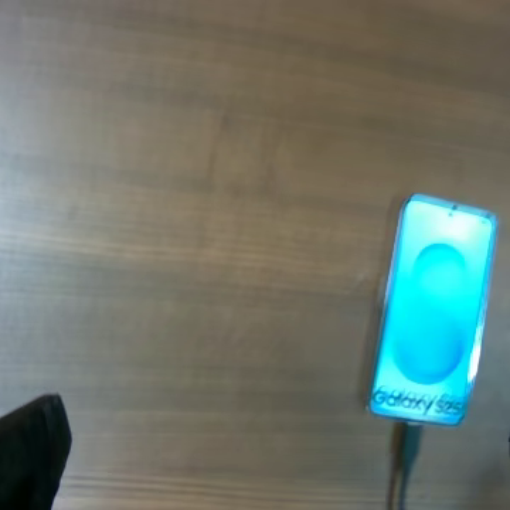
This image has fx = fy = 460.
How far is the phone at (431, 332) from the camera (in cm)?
30.8
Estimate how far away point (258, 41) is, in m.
0.29
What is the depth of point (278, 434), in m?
0.29
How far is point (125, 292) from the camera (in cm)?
27.3
